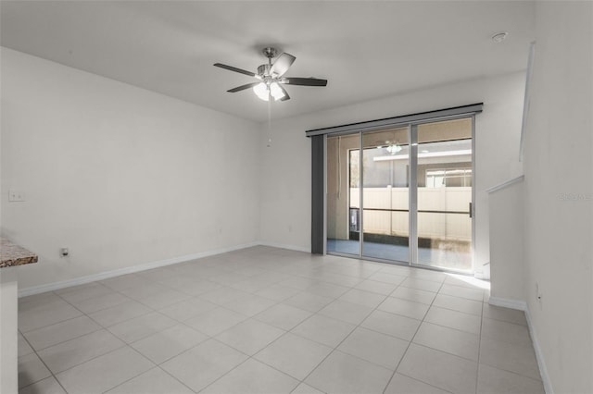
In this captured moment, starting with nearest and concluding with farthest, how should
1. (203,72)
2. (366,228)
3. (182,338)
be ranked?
1. (182,338)
2. (203,72)
3. (366,228)

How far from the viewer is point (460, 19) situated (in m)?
2.55

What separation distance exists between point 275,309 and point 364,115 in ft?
11.8

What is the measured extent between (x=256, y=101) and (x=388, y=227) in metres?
3.20

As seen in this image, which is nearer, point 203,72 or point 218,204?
point 203,72

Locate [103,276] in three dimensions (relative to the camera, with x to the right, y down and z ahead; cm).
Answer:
(-265, 109, 379)

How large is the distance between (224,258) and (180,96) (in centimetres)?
289

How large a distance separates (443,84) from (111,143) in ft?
16.0

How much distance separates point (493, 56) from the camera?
10.6ft

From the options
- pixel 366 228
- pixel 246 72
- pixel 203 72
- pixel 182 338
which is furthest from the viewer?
pixel 366 228

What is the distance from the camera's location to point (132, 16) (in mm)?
2545

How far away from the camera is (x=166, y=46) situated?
3053 millimetres

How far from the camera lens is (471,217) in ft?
13.0

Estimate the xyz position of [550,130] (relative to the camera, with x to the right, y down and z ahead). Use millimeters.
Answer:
(1412, -368, 1530)

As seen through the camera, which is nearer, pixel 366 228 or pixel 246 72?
pixel 246 72

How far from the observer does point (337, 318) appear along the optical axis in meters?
2.62

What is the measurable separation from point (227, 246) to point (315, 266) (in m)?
2.05

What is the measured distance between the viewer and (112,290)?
131 inches

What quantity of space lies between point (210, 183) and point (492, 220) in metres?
4.43

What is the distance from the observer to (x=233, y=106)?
514 cm

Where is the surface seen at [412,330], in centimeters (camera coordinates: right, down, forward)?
(101, 116, 239)

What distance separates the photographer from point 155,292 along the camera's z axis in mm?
3279

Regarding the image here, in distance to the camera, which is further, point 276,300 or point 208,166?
point 208,166
